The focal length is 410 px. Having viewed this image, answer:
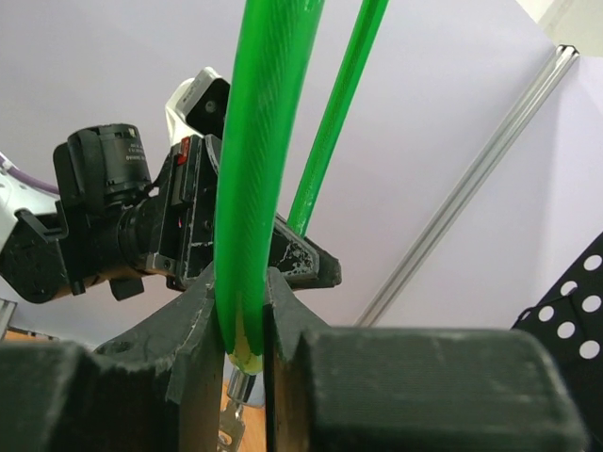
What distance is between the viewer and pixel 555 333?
53.6 cm

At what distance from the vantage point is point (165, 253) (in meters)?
0.235

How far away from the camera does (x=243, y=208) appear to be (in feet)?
0.288

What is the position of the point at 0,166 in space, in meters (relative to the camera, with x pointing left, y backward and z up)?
(0.275, -0.341, 0.055)

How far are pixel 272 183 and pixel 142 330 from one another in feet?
0.136

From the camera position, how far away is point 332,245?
884 mm

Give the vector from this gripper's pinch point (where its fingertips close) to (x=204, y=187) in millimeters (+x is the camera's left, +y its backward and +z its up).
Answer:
(39, -98, 41)

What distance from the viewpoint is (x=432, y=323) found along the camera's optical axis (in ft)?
2.882

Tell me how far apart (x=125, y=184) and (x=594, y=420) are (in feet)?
1.623

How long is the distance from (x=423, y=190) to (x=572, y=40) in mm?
630

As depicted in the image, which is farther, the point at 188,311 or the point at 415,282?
the point at 415,282

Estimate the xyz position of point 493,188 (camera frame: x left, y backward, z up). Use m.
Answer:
(-0.400, -0.892, 0.079)

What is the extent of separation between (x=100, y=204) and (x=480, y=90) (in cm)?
80.0

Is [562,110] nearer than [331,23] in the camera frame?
No

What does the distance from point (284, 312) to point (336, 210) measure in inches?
29.87

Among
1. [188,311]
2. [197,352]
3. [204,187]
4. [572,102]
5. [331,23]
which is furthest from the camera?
[572,102]

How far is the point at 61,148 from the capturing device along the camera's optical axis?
0.964 ft

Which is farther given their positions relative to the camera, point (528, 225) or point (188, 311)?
point (528, 225)

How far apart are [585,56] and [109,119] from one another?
0.909 m

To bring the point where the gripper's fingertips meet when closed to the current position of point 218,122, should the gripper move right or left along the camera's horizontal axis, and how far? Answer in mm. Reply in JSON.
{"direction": "left", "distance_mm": 39}

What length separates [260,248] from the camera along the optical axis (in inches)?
3.75

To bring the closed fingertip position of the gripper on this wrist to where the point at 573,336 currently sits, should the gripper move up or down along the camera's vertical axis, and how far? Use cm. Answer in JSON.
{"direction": "down", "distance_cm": 11.4}

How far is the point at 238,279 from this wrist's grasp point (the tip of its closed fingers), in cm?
5.0

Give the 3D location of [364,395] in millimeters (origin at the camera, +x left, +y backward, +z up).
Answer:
(-5, -32, -13)

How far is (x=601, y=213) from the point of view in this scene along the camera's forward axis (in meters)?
0.713

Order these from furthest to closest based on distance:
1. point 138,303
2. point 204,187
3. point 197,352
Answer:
point 138,303
point 204,187
point 197,352

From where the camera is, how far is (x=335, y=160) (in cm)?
79.9
